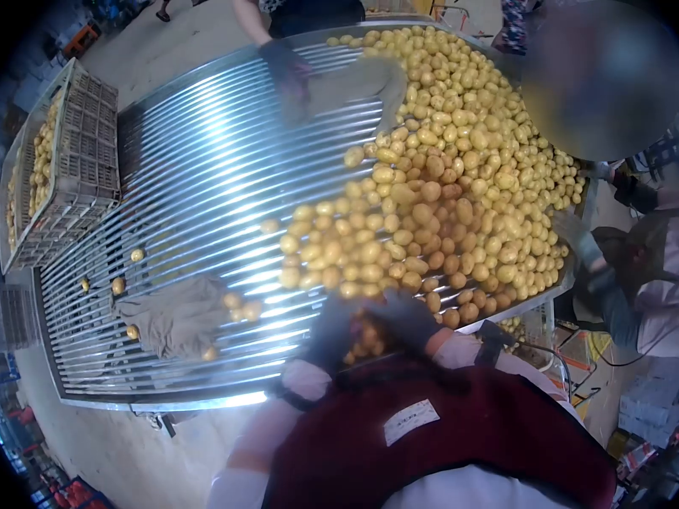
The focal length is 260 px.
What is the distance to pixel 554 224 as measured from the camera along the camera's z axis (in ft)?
1.733

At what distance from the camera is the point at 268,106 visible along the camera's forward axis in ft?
2.006

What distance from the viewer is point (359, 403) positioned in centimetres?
30.2

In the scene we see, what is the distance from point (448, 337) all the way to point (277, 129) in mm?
615

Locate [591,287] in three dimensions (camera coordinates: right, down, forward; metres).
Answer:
(0.639, 0.078, 0.422)

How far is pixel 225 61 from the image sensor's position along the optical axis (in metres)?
0.594

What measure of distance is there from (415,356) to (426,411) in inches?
7.66

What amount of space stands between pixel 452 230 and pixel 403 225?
11.3 centimetres

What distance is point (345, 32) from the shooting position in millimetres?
614

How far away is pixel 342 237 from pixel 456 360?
324 mm

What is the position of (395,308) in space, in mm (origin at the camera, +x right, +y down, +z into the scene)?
(99, 97, 451)

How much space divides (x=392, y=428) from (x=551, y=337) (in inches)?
35.00

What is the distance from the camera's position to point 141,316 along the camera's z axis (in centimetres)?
54.7

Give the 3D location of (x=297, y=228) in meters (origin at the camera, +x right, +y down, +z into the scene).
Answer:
(-0.090, -0.055, 0.551)

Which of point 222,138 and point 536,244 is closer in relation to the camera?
point 536,244

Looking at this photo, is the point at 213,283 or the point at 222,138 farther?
the point at 222,138

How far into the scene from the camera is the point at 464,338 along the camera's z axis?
386 millimetres

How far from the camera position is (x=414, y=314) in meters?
0.428

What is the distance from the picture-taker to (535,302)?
494 mm

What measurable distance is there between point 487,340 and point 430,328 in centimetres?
10.3
